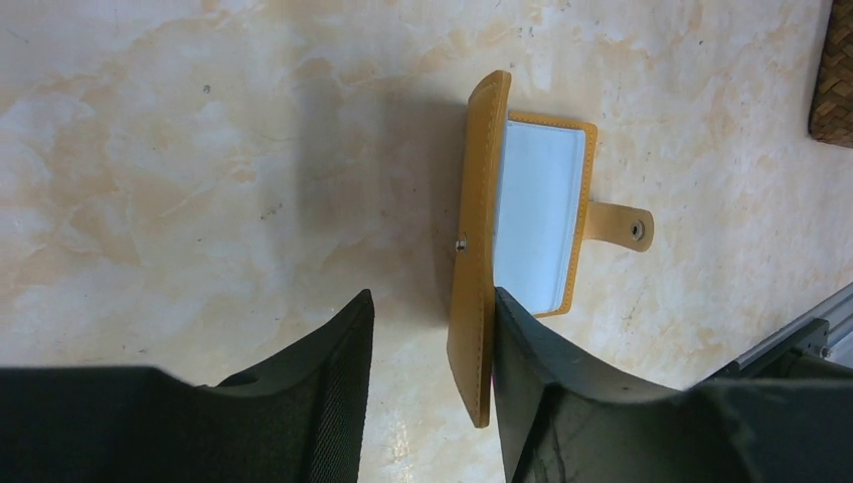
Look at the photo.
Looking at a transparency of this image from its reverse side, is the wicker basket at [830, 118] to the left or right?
Left.
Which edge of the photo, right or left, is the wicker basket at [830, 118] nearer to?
Right.
